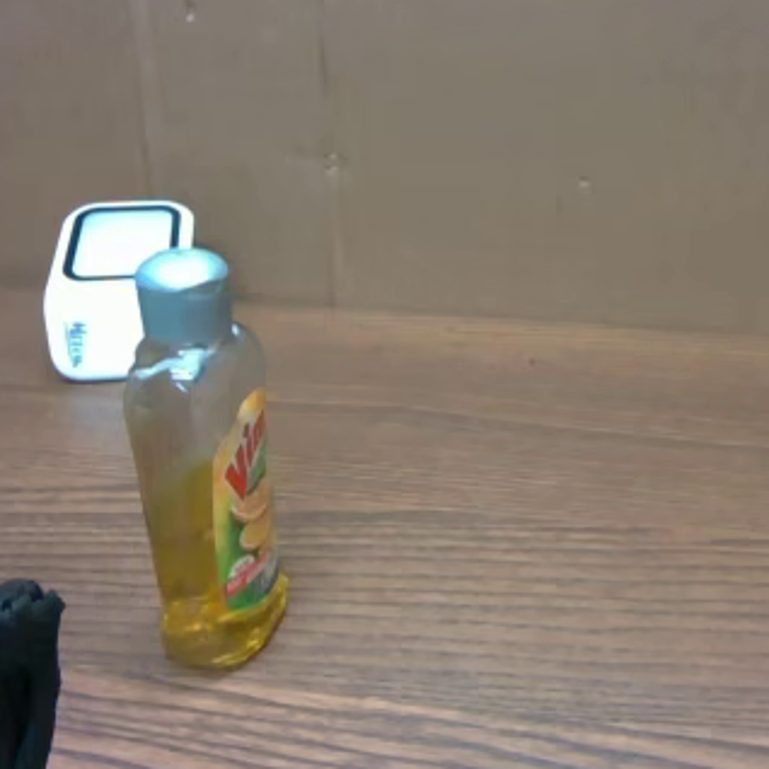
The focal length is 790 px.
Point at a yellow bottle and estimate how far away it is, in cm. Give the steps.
Location: (197, 376)
Endpoints: (137, 465), (265, 451)
Span in pixels = sqrt((265 - 137)^2 + (465 - 451)^2) = 129 px
Real span ≈ 4.5 cm
Distance from the camera = focal length * real span / span in pixels = 790 * 4.5 / 129 = 27.6 cm
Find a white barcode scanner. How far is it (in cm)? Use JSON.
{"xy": [117, 233], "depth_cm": 54.7}
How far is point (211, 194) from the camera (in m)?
0.624
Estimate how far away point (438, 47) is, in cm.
55.6
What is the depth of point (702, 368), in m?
0.568
